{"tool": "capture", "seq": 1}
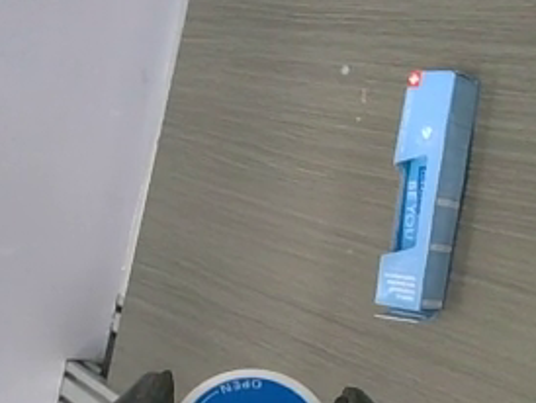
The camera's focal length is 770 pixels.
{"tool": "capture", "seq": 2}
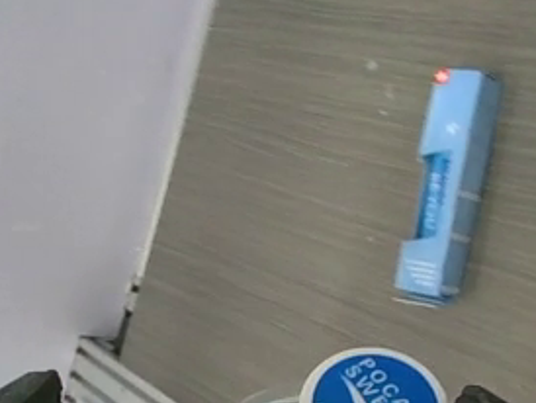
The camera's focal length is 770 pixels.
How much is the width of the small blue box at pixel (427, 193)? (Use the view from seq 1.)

4.4 cm

